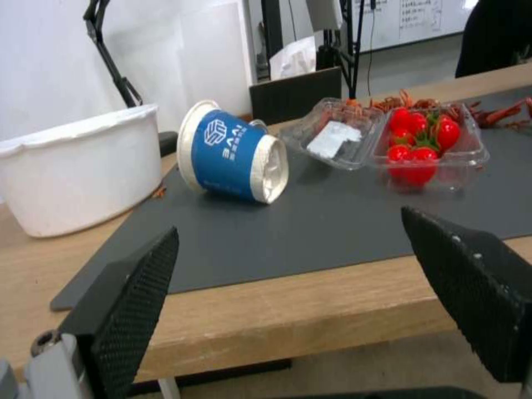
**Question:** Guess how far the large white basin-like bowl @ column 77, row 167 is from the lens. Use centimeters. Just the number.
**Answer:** 31.2

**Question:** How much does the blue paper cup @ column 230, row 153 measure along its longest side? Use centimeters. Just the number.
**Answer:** 13.0

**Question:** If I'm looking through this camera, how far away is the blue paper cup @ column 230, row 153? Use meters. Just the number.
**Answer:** 0.293

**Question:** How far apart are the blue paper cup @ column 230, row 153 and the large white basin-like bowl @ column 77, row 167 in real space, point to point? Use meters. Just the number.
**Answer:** 0.182

